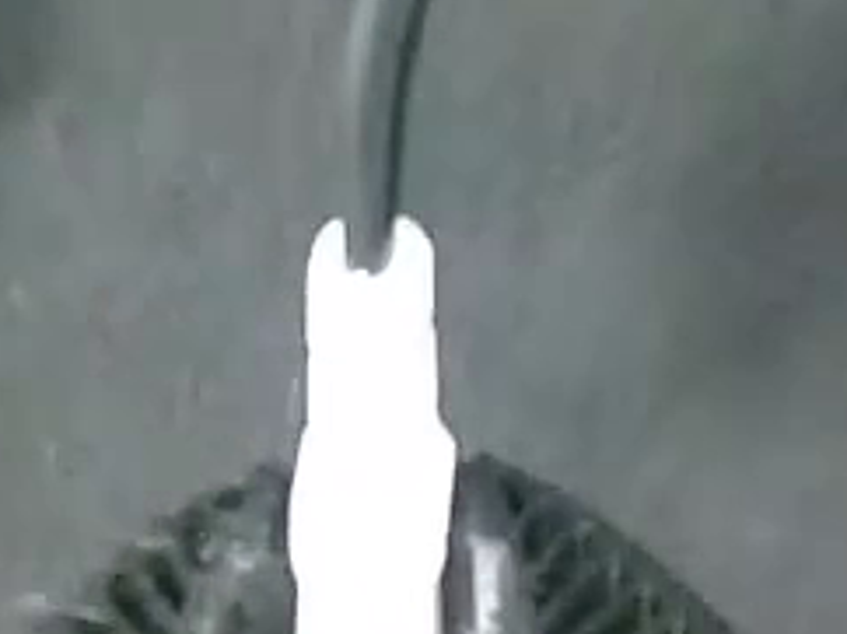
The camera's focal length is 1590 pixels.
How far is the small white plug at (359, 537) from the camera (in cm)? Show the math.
Real size ≈ 1.2 cm
Edge pixels: (288, 537), (446, 537)
Size in pixels = 446 − 288 = 158 px
Distance from the camera = focal length × real size / size in pixels = 1590 × 1.2 / 158 = 12.1 cm
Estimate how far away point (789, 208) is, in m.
0.167
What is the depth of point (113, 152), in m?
0.166
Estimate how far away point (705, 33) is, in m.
0.161
